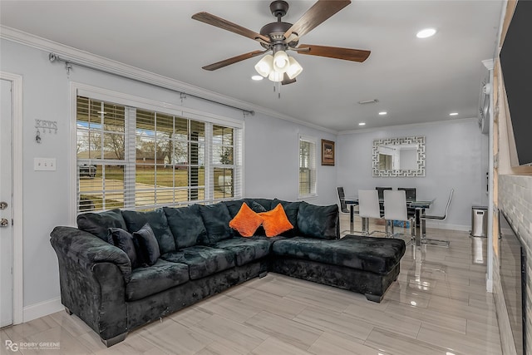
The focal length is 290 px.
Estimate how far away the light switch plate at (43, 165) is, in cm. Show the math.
Opposite edges: (33, 164), (56, 164)
Real size ≈ 21.2 cm
Size in pixels = 56 - 33 = 23 px
Distance = focal length × real size / size in pixels = 290 × 21.2 / 23 = 267.3 cm
